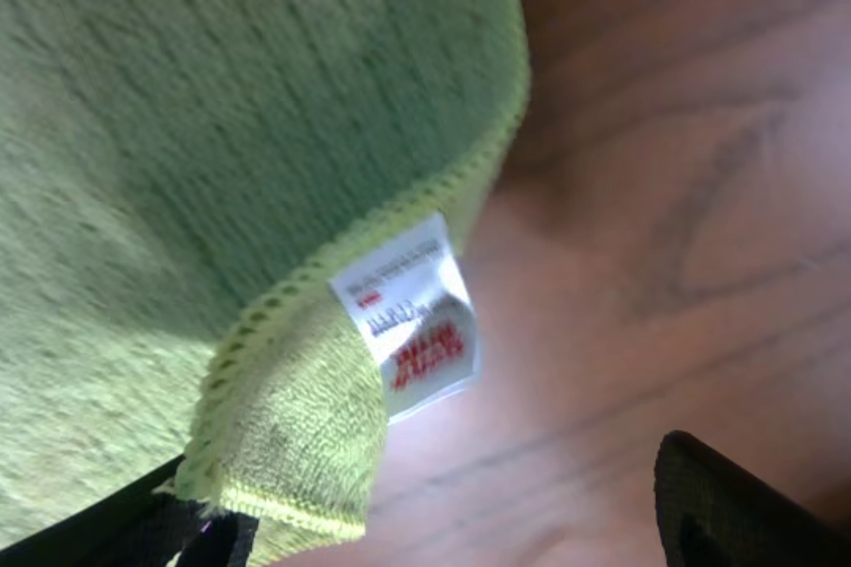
[INFO] hand-frame displacement to the green cloth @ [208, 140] (cm): left by 4.6 / up by 5.6 / forward by 2.4
